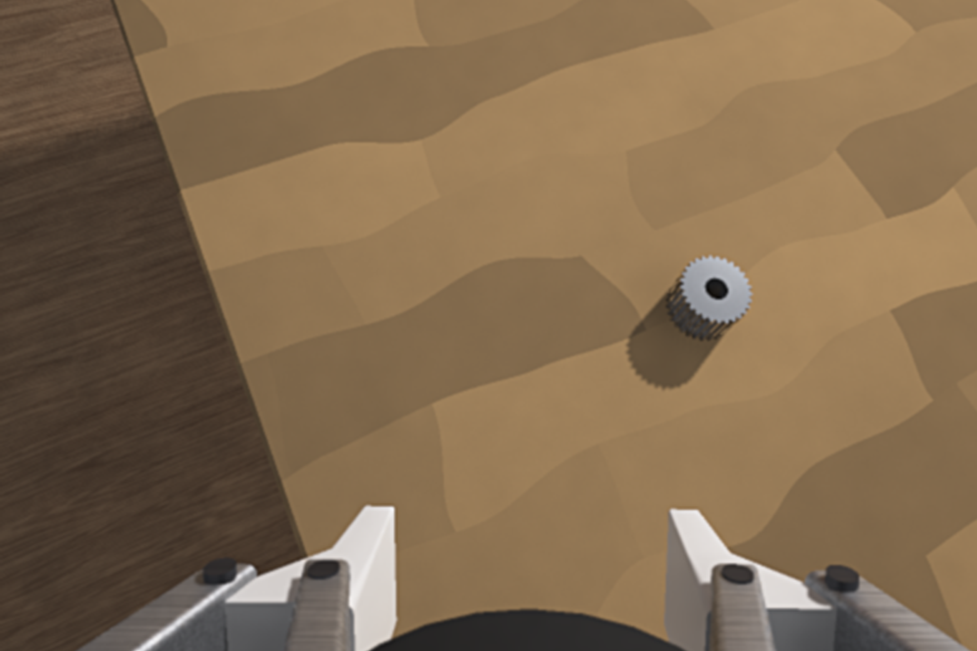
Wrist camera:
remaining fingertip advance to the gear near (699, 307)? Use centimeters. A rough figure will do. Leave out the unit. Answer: 15
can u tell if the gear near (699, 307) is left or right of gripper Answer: right
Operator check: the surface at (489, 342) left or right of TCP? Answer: left
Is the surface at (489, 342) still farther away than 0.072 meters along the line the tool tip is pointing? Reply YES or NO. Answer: YES.
